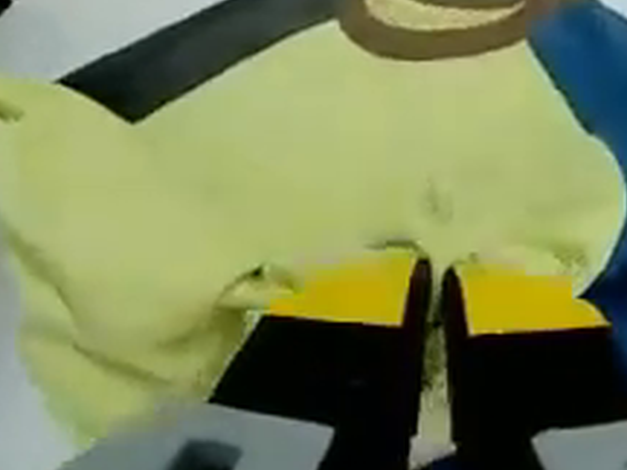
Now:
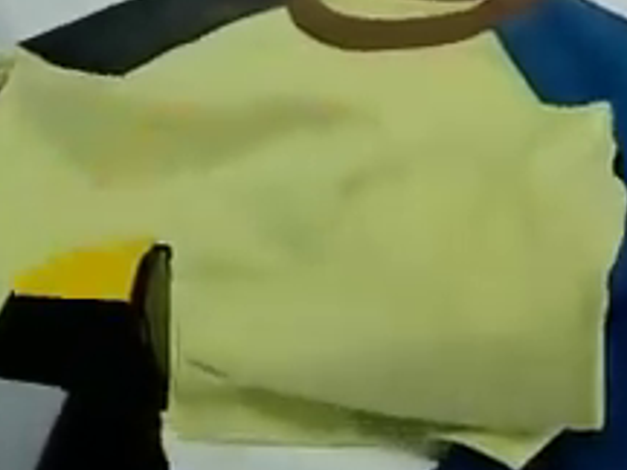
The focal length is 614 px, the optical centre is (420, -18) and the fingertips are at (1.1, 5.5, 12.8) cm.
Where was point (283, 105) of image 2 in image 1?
[345, 116]
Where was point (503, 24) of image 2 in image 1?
[536, 33]
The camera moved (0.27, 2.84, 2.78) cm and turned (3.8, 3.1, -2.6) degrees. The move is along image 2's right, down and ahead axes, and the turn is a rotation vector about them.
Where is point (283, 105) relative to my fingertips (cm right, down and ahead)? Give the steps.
Same point in image 1: (345, 116)
Lens distortion: small
Corrected for the turn = (345, 116) rotated by (-3.8, -3.1, 2.6) degrees = (302, 156)
Parallax in y = 156 - 105 = 51 px
Pixels from centre = 156 - (-18) = 174 px
Depth = (focal length · move down - pixels from centre · move ahead) / parallax = (614 · 2.84 - 174 · 2.78) / 51 = (1743.76 - 483.72) / 51 = 1260.04 / 51 = 24.7 cm
Right of the camera ≈ -5.7 cm
Down from the camera ≈ 5.1 cm
Offset = (right, down, depth) - fingertips = (-5.7, 5.1, 24.7) - (1.1, 5.5, 12.8) = (-6.8, -0.4, 11.9) cm
Between the fingers? no
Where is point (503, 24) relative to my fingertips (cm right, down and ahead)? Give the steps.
Same point in image 1: (536, 33)
Lens distortion: small
Corrected for the turn = (536, 33) rotated by (-3.8, -3.1, 2.6) degrees = (499, 78)
Parallax in y = 78 - 24 = 54 px
Pixels from centre = 78 - (-18) = 96 px
Depth = (focal length · move down - pixels from centre · move ahead) / parallax = (614 · 2.84 - 96 · 2.78) / 54 = (1743.76 - 266.88) / 54 = 1476.88 / 54 = 27.3 cm
Right of the camera = (x - centre x) · depth / focal length = (503 - 420) · 27.3 / 614 = 3.7 cm
Down from the camera = (y - centre y) · depth / focal length = (24 - (-18)) · 27.3 / 614 = 1.9 cm
Offset = (right, down, depth) - fingertips = (3.7, 1.9, 27.3) - (1.1, 5.5, 12.8) = (2.6, -3.6, 14.5) cm
Between the fingers? no
